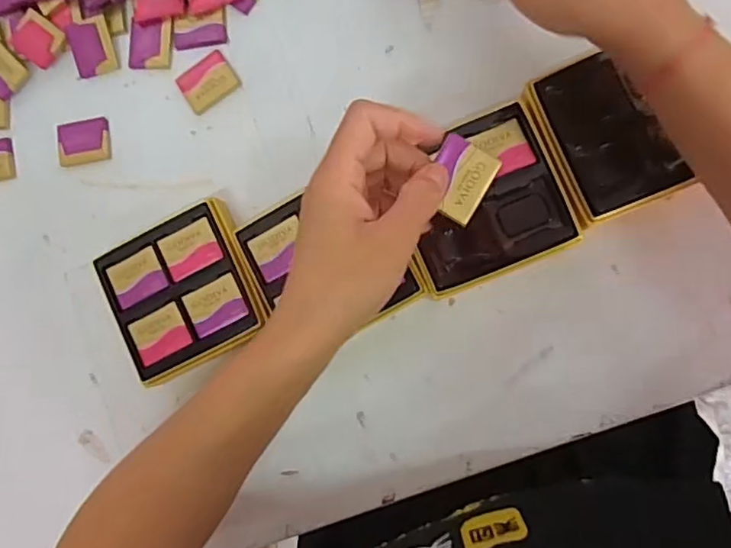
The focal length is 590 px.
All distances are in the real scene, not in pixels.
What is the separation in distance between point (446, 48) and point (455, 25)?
0.017 meters

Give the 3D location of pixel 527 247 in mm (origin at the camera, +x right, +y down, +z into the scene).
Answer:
(101, -16, 371)

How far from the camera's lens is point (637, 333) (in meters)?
0.372

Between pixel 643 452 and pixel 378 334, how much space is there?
0.262 meters

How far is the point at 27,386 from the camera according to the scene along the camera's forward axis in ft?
1.499

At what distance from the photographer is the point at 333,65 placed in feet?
1.374

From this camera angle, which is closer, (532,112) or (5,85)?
(532,112)

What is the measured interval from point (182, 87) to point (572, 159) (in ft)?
0.910

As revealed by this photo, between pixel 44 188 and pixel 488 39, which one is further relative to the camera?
pixel 44 188

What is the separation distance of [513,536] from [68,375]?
33.5 centimetres

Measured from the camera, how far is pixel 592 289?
1.237 ft

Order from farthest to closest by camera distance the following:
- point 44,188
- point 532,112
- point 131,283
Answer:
point 44,188
point 131,283
point 532,112

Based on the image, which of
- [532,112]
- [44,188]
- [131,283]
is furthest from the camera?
[44,188]

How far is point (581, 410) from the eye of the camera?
1.235ft

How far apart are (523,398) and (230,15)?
338mm

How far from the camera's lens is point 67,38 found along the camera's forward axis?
1.463 ft

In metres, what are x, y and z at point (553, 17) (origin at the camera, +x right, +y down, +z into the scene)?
(0.091, -0.124, 0.288)

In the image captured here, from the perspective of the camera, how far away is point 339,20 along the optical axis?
419 millimetres

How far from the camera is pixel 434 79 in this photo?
0.401 m

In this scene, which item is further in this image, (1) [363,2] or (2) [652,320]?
(1) [363,2]

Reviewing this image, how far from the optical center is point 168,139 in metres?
0.434

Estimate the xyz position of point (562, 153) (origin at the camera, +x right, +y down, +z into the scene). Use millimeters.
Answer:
(119, -73, 359)

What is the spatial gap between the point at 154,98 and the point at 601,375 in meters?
0.366
